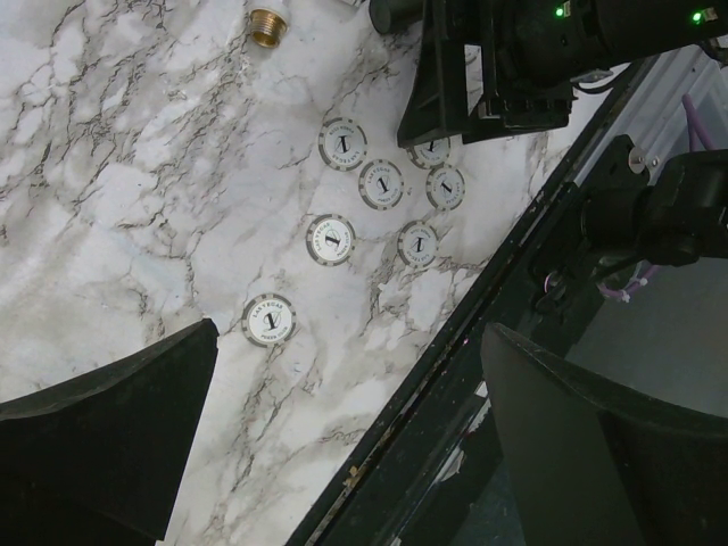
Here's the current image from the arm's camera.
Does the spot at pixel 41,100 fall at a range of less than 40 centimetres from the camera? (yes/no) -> Yes.
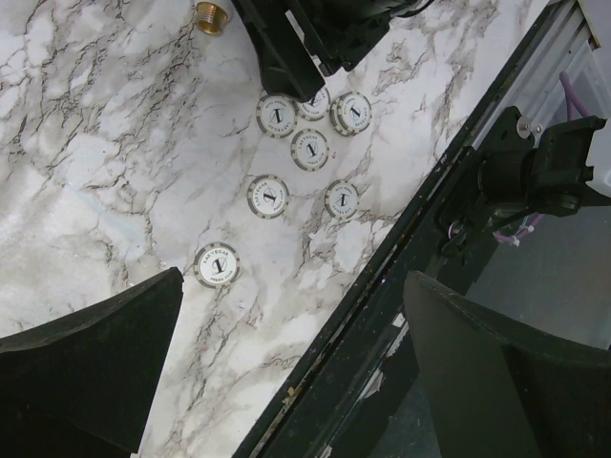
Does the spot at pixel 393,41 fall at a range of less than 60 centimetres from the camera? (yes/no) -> Yes.
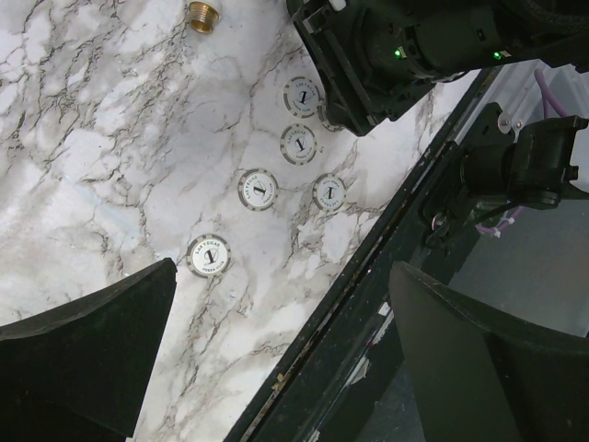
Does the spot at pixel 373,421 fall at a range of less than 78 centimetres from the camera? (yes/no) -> Yes.
